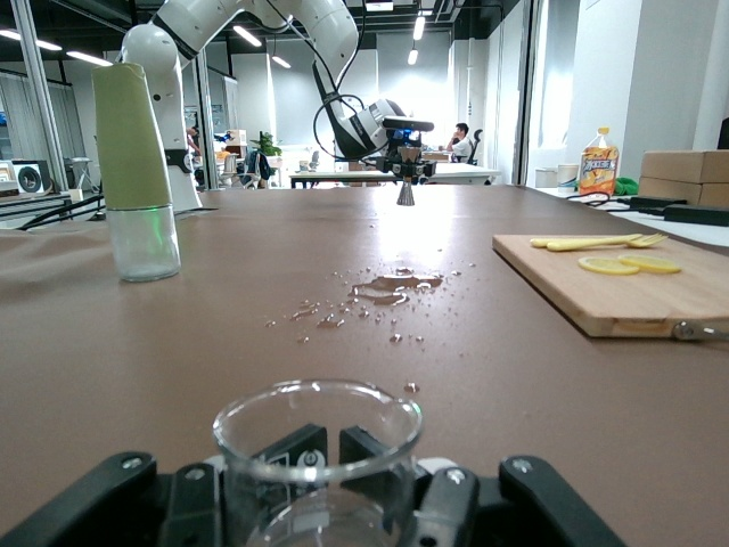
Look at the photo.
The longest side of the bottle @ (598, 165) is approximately 19.1 cm.
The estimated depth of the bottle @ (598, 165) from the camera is 131.8 cm.
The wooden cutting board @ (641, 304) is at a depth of 35.4 cm.
